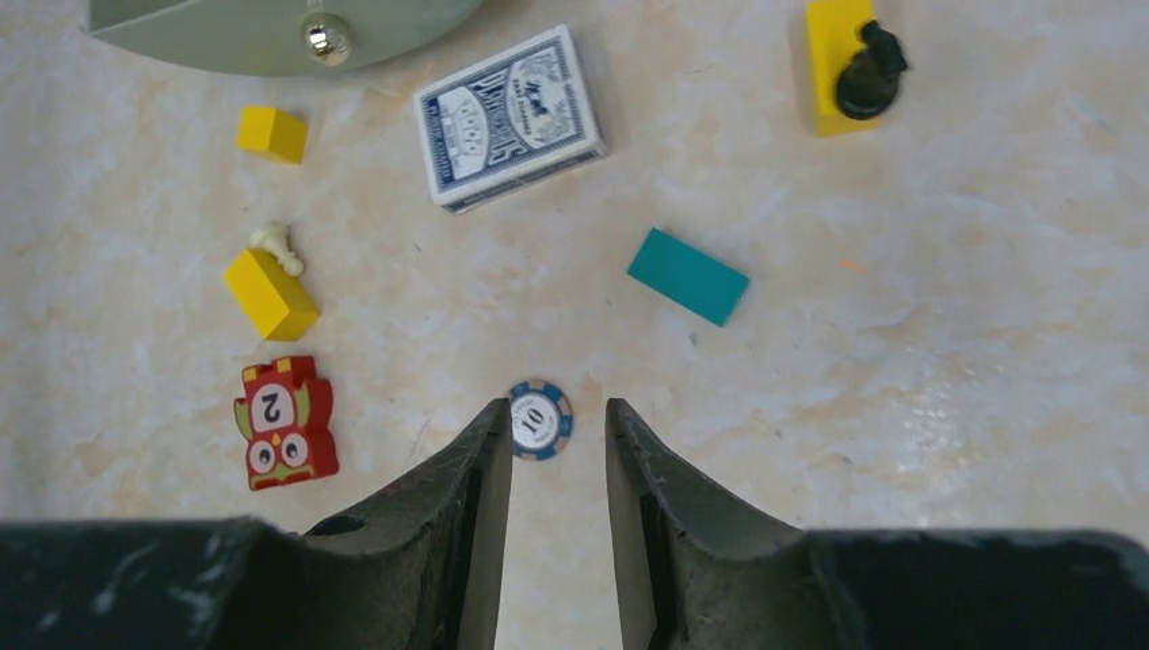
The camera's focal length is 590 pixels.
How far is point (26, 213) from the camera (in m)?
0.429
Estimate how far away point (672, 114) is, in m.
0.282
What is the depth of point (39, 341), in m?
0.415
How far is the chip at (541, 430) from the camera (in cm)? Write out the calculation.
Real span ~ 4.0 cm
Endpoints: (538, 379), (544, 460)
Span in the image = sqrt((544 - 538)**2 + (460 - 379)**2) = 81 px
Depth = focal length * real span / span in the image = 590 * 4.0 / 81 = 29.1 cm
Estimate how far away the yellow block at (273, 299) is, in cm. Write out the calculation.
Real span ~ 5.6 cm
Endpoints: (240, 255), (301, 337)
Span in the image = sqrt((301 - 240)**2 + (337 - 255)**2) = 102 px
Depth = focal length * real span / span in the image = 590 * 5.6 / 102 = 32.4 cm
